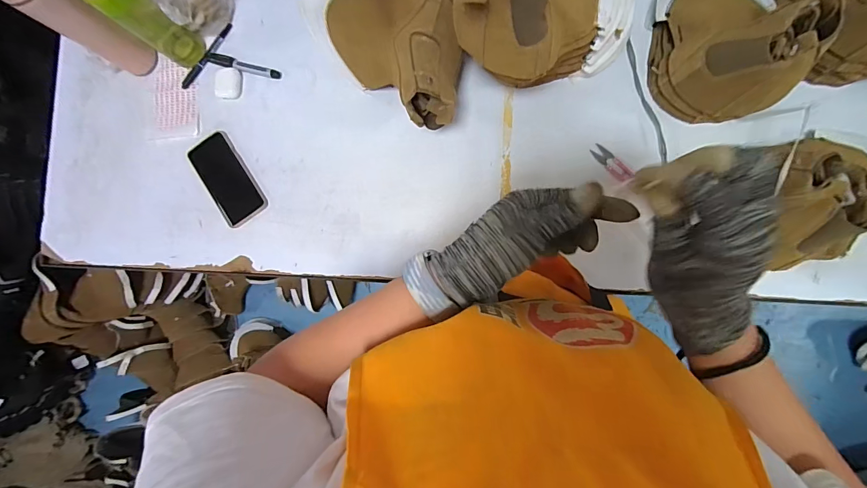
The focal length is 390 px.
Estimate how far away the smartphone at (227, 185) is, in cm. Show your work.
Edge pixels: (202, 140), (251, 217)
Actual size parallel to the image plane ≈ 15.8 cm
Size in the image = √((251 − 202)² + (217 − 140)²) = 91 px
Depth = focal length × actual size / size in the image = 390 × 15.8 / 91 = 67.7 cm
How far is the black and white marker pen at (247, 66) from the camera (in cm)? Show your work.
Edge pixels: (205, 56), (282, 75)
Actual size parallel to the image plane ≈ 13.9 cm
Size in the image = √((282 − 205)² + (75 − 56)²) = 79 px
Depth = focal length × actual size / size in the image = 390 × 13.9 / 79 = 68.6 cm
